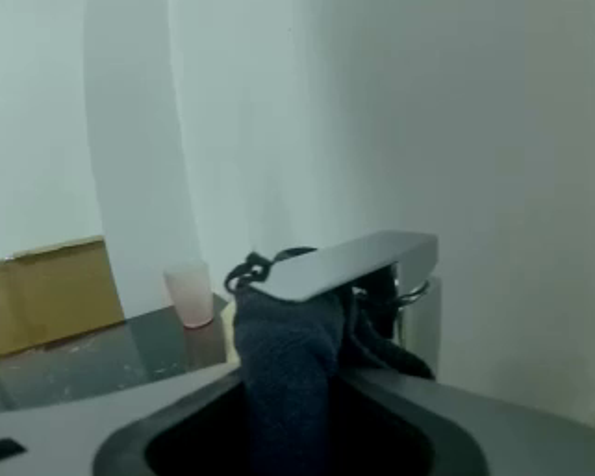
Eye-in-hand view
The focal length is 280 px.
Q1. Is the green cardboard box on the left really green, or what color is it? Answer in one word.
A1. Brown

Q2. Compare the surface at <308, 73> with the surface at <462, 236>: which one is closer to the camera?
A2. surface at <462, 236>

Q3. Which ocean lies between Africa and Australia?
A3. The Indian Ocean lies between Africa and Australia.

Q4. Can you tell how far the cloth at <288, 326> is from the camera, in cm?
A4. 8.7

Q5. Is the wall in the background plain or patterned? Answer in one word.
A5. Plain

Q6. For this image, determine the depth of the surface at <202, 175>. Measure in cm.
A6. 52.4

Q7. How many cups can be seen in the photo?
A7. Just one cup

Q8. need distance the surface at <462, 236> to the cloth at <288, 326>
Measure in cm.
A8. 14.9

